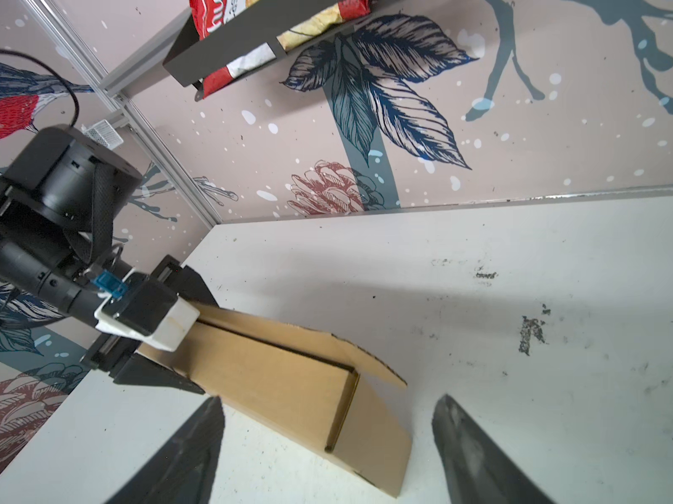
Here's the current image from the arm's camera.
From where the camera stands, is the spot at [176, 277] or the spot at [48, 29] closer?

That would be the spot at [176, 277].

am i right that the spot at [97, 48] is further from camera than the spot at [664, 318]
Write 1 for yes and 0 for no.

1

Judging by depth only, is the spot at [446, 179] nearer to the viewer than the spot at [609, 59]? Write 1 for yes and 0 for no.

0

